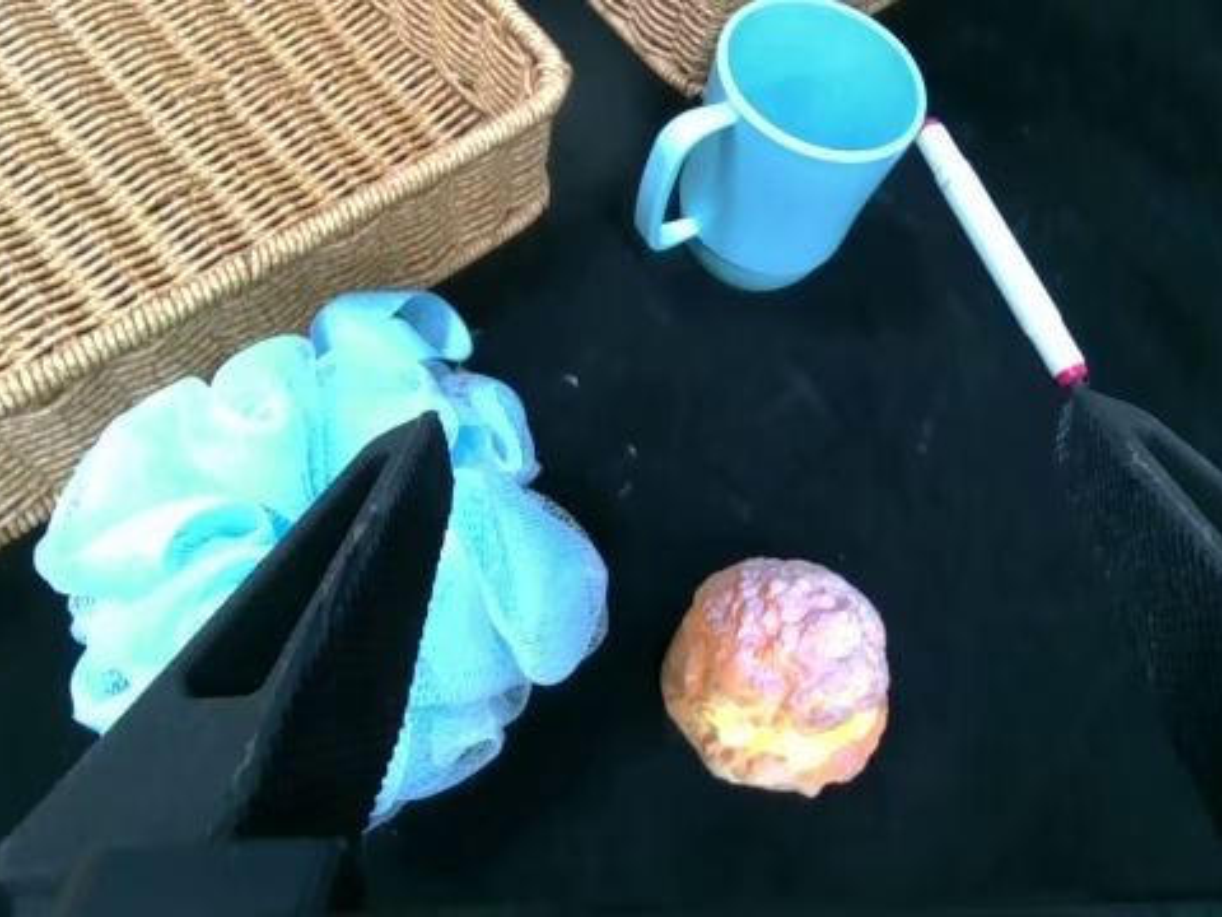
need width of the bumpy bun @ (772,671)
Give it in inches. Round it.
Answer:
roughly 3in
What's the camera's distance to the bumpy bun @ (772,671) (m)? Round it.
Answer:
roughly 0.25m
